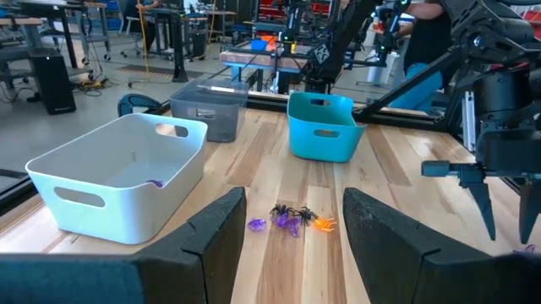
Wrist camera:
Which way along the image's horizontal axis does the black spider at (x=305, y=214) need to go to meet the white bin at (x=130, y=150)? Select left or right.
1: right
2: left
2
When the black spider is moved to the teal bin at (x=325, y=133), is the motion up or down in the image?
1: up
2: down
1
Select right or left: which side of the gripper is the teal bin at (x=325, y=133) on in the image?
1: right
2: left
1
